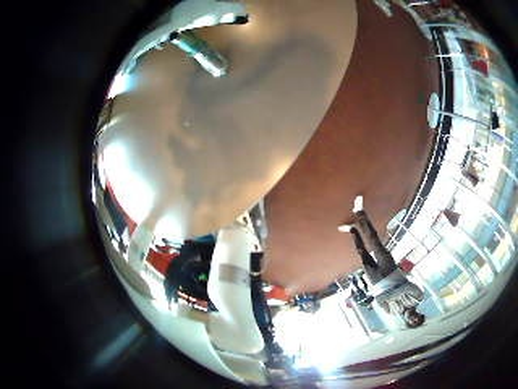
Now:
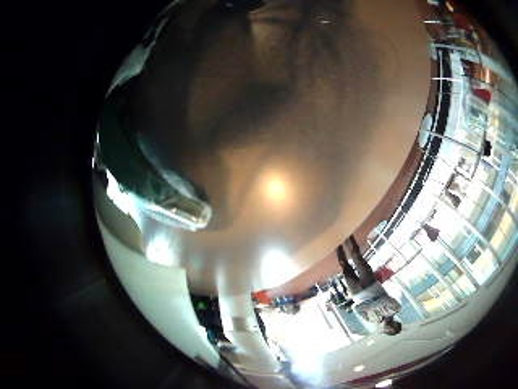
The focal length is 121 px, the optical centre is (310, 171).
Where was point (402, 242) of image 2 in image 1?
[422, 231]
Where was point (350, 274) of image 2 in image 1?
[368, 261]
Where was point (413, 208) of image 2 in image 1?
[432, 193]
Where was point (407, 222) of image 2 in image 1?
[426, 209]
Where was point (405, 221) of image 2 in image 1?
[424, 207]
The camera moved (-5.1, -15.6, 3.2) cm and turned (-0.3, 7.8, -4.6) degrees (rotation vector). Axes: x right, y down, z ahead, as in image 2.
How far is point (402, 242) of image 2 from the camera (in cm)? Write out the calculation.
Same point in image 1: (422, 231)
Lens distortion: too large to triangulate
Estimated depth ≈ 192.3 cm
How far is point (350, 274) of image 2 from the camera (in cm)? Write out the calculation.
Same point in image 1: (368, 261)
Lens distortion: too large to triangulate
Estimated depth ≈ 113.8 cm
